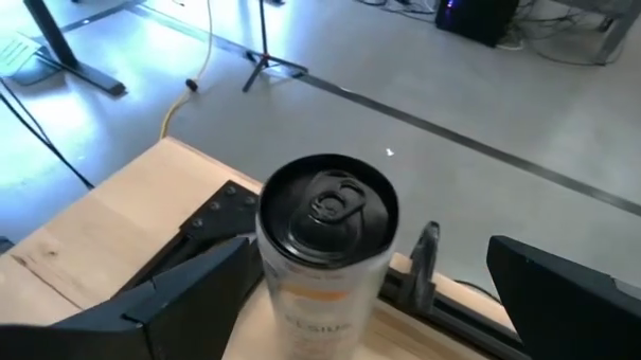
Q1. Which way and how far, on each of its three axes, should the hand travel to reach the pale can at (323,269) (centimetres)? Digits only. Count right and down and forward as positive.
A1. -1.6, 0.8, 0.4

